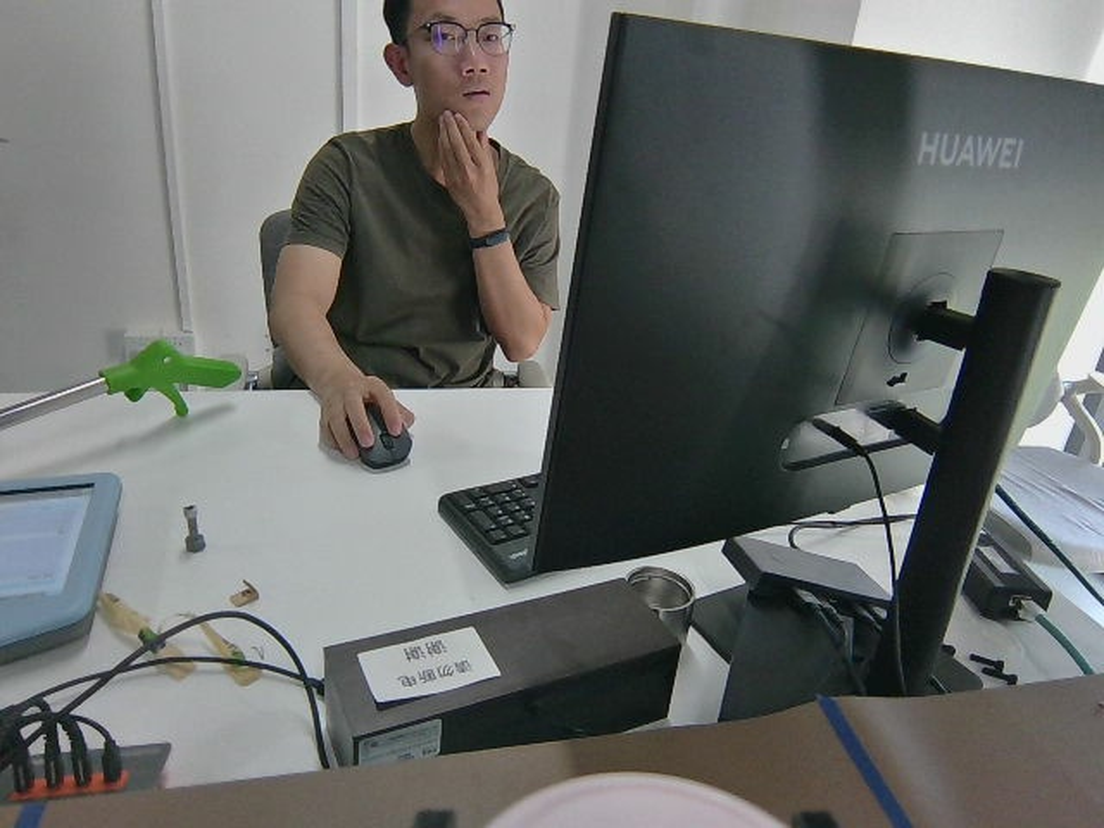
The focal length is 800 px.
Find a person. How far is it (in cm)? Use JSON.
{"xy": [421, 207], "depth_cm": 129.2}
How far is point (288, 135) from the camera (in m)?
2.015
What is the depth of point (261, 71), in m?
1.937
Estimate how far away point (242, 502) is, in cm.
77.3
